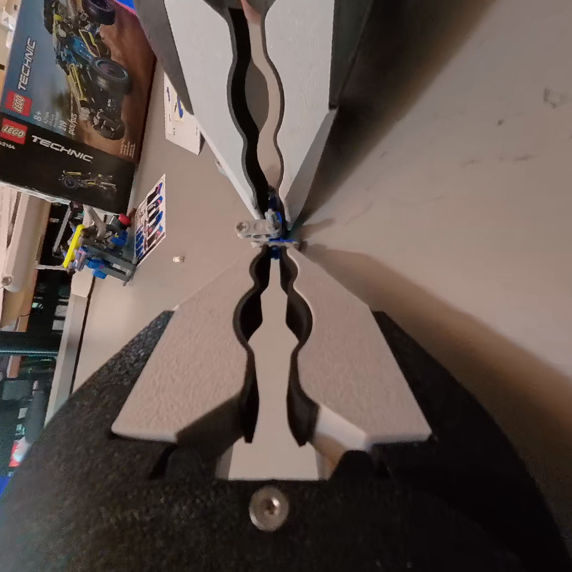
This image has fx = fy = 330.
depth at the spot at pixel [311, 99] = 12.9 cm
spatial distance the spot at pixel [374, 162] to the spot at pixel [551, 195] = 6.8 cm
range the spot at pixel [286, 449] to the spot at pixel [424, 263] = 10.7 cm
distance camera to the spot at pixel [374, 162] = 14.8 cm
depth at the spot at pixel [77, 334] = 53.0 cm
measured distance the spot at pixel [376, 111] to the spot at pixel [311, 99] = 3.9 cm
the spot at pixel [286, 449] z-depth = 15.9 cm
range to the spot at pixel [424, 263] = 12.4 cm
